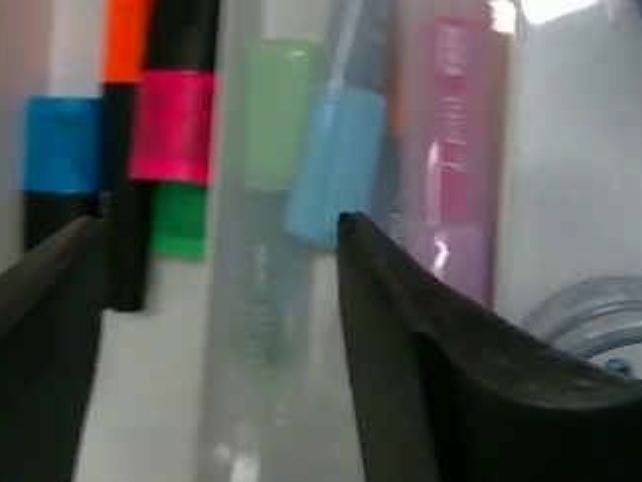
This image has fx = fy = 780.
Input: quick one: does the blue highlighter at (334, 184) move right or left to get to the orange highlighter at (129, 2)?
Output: Left
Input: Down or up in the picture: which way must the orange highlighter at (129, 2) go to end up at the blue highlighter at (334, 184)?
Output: Down
